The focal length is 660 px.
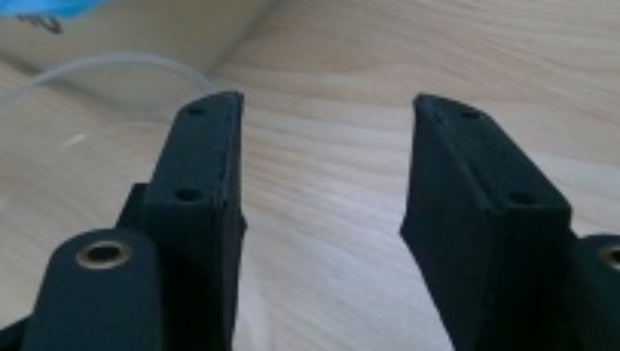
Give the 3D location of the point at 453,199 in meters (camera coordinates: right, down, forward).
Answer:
(0.018, 0.003, 0.087)

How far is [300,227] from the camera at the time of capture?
0.231 m

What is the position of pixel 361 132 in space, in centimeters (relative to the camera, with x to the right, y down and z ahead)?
(1.9, -1.6, 25.1)

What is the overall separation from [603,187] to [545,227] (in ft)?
0.536

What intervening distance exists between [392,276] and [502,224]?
0.467 feet

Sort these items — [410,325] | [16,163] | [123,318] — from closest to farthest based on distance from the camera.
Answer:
[123,318] → [410,325] → [16,163]

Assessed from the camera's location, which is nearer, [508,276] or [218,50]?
[508,276]

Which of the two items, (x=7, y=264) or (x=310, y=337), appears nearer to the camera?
(x=310, y=337)

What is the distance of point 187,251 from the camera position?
0.251 feet

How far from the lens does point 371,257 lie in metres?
0.221

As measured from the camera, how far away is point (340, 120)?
0.838 feet

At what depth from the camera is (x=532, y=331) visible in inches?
3.20

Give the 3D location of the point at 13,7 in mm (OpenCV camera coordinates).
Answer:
(-88, -49, 186)

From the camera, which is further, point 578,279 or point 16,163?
point 16,163

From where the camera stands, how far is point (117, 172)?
10.10 inches

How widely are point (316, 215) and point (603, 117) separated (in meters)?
0.107

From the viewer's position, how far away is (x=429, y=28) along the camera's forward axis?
27.7cm

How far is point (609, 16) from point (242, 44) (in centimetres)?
15.1

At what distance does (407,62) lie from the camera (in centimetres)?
26.8

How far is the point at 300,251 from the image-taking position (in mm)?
226

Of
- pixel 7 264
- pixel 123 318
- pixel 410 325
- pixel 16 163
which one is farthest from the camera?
pixel 16 163

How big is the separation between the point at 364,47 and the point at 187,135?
0.196 meters
